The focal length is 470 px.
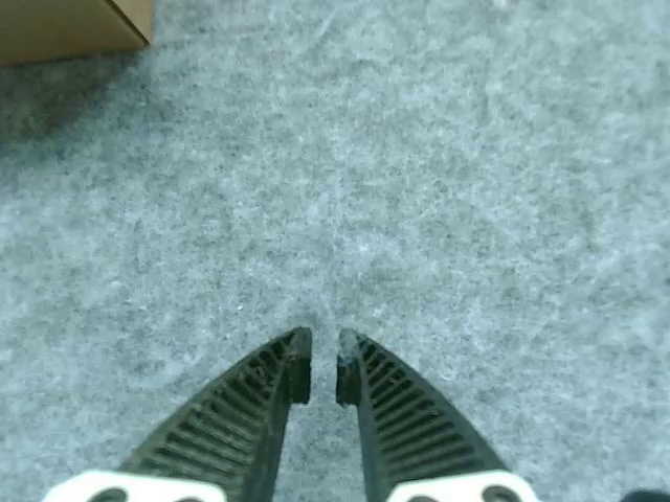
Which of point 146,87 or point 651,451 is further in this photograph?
point 146,87

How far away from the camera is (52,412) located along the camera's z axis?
14.7cm

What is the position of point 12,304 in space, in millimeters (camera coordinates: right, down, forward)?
(-110, 18, 154)

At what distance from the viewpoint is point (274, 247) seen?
0.145 metres

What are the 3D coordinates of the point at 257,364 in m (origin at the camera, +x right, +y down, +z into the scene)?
(-0.021, 0.027, 0.111)

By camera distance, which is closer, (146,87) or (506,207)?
(506,207)

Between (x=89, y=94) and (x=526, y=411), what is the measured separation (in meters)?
0.171

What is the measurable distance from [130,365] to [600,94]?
0.534 feet

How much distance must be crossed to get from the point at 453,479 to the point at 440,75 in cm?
11.6

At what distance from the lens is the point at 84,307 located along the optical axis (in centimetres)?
15.1

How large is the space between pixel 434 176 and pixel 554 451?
83 mm

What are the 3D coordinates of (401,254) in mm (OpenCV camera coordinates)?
(16, 1, 140)

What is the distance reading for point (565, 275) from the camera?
13.3 cm

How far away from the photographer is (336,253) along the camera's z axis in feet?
0.466

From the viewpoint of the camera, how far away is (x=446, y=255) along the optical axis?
0.138 meters

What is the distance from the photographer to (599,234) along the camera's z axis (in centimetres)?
13.4

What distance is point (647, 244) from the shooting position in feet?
0.431

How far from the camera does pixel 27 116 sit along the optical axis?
16.5 cm

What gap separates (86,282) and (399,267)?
0.100 meters

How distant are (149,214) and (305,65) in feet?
0.228
